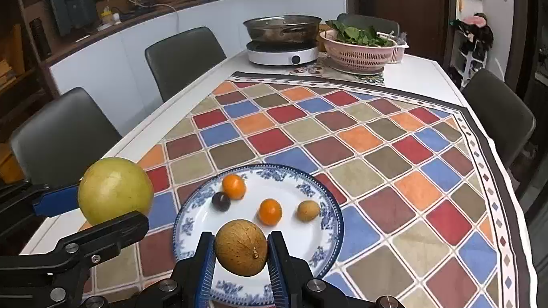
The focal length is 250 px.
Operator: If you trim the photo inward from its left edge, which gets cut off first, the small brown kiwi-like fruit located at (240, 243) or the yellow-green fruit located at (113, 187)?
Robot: the yellow-green fruit
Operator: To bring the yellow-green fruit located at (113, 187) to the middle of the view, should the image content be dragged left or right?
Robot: right
